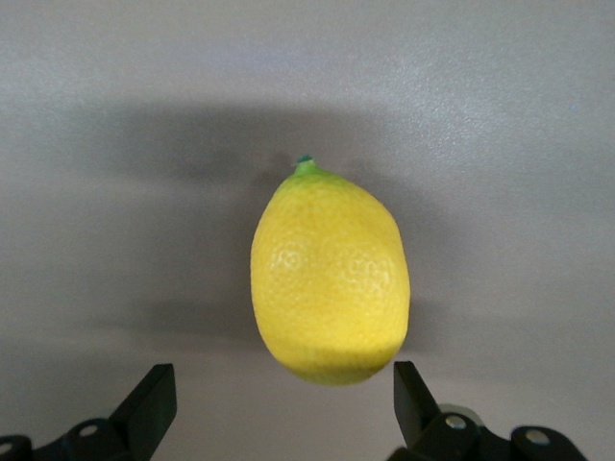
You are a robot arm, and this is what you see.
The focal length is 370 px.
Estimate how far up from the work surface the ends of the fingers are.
2.3 centimeters
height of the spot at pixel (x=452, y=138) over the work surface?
0.0 centimeters
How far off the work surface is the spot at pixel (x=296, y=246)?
4.7 centimeters
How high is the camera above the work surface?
16.6 centimeters
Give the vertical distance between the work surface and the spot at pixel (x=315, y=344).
5.2 centimeters
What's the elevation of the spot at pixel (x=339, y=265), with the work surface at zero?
5.0 centimeters
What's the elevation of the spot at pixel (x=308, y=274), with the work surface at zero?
5.1 centimeters
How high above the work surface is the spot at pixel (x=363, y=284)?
5.0 centimeters
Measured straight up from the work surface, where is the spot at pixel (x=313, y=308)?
5.2 centimeters
